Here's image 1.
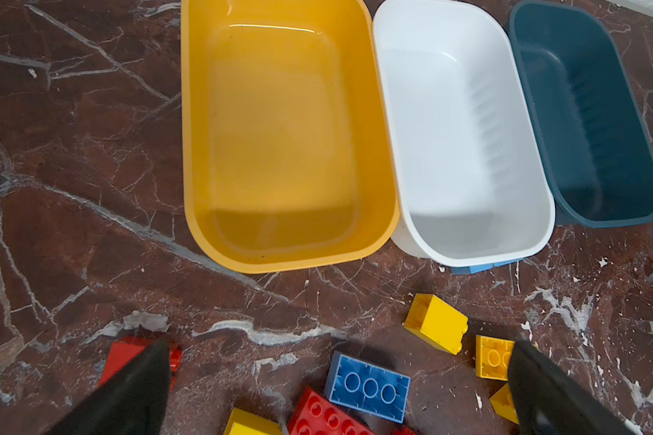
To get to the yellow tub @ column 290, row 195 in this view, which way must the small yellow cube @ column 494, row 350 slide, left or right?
left
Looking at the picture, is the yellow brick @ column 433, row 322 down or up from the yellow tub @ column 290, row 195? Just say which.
down
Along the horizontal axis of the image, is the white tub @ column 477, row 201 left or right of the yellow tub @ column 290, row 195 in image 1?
right
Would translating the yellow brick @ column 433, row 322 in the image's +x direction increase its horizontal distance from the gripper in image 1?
yes
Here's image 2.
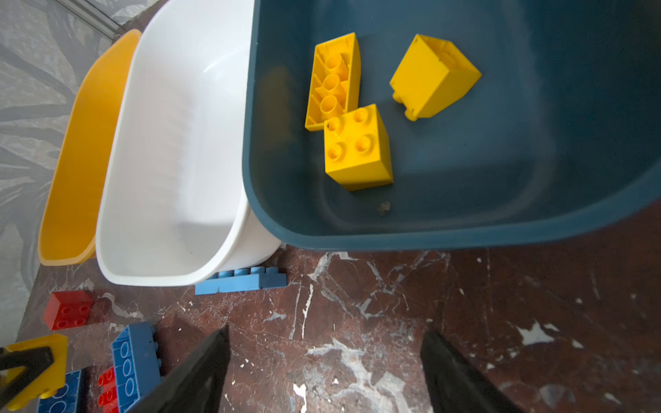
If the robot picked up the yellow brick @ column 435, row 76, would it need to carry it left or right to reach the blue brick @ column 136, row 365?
left
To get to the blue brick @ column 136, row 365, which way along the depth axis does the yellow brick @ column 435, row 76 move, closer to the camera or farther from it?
farther
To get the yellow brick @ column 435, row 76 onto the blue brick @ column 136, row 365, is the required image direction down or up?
down
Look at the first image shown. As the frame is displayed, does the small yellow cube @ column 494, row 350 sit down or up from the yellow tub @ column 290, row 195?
down
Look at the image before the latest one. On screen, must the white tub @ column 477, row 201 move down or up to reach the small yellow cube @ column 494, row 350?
down
